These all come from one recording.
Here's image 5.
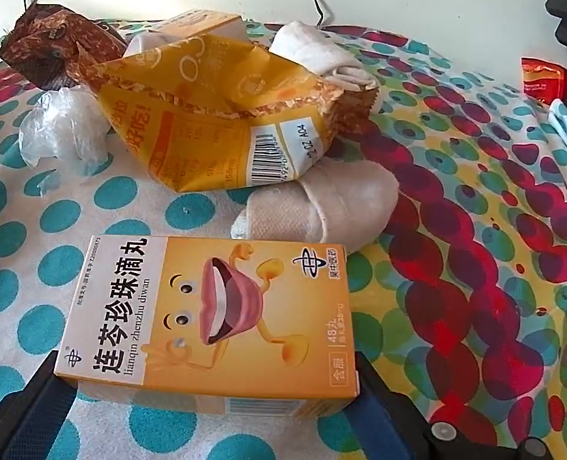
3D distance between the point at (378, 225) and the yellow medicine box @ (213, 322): 3 in.
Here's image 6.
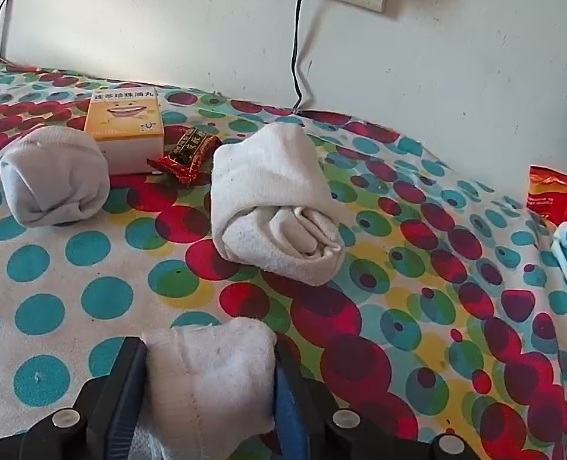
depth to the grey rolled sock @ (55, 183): 6 in.
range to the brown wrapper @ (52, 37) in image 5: 7 in.
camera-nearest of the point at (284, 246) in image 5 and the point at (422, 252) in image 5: The point at (284, 246) in image 5.
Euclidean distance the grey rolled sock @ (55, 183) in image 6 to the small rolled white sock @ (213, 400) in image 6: 5 in.
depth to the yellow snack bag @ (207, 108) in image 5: 5 in.
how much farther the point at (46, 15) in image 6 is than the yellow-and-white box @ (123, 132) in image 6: 4 in.
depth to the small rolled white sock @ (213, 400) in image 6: 4 in.
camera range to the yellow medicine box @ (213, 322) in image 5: 4 in.
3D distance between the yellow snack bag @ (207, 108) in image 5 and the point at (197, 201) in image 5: 2 in.
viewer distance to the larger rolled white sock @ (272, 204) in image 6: 6 in.
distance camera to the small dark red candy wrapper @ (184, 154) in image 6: 9 in.
